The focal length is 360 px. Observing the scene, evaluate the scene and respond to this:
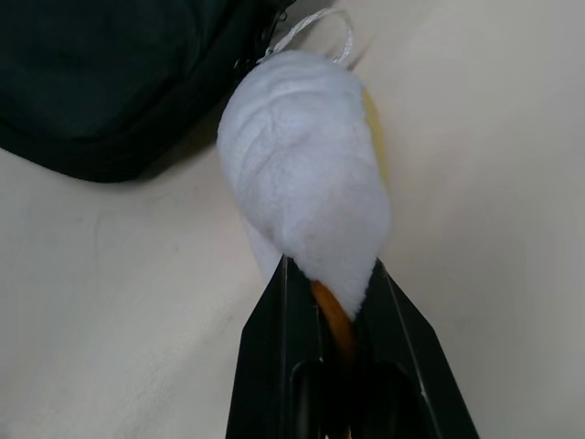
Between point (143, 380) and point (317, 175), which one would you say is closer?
point (317, 175)

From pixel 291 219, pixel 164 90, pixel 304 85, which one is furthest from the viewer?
pixel 164 90

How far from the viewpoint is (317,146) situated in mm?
79

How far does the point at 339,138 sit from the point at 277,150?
0.047 feet

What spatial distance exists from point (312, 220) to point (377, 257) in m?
0.016

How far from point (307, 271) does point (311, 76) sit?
60mm

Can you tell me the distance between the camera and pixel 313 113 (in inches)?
3.45

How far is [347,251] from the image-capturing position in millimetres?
68

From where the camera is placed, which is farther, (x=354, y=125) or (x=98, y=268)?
(x=98, y=268)

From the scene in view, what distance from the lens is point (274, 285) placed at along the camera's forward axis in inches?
2.72

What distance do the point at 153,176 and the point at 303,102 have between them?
0.112m

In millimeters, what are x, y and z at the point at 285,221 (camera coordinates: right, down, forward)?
(-1, 1, 71)

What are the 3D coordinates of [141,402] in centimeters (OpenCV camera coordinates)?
(-6.2, 7.6, 14.4)

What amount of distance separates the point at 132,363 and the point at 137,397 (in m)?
0.013

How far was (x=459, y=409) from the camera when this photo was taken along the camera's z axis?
0.180 feet

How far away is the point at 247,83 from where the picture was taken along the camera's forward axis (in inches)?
4.25

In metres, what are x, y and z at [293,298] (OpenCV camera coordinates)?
(0.000, 0.015, 0.064)

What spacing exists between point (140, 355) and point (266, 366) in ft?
0.376

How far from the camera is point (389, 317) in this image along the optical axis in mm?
63

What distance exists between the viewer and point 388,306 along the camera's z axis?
0.065 meters

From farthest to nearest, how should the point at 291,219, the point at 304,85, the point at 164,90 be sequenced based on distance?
the point at 164,90 → the point at 304,85 → the point at 291,219

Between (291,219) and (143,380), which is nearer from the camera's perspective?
(291,219)

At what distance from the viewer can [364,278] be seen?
0.224 feet
